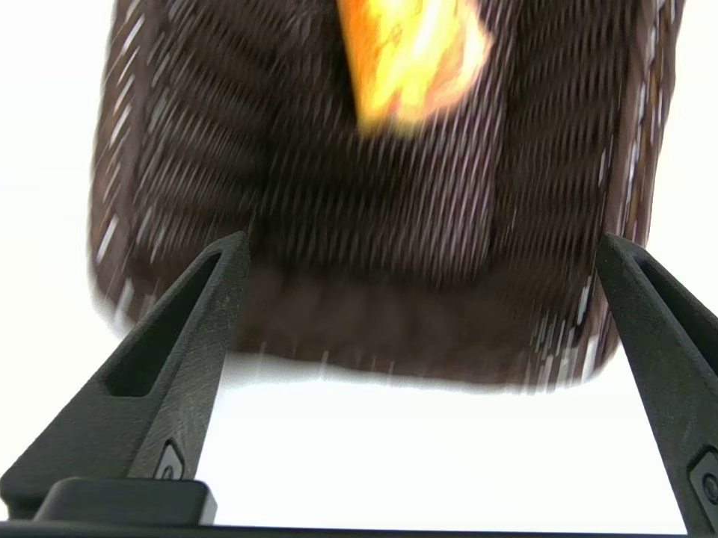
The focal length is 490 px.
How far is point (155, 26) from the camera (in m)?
0.180
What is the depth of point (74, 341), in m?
0.269
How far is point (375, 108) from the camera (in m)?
0.247
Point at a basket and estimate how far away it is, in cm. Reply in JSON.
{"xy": [425, 234], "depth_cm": 27.9}
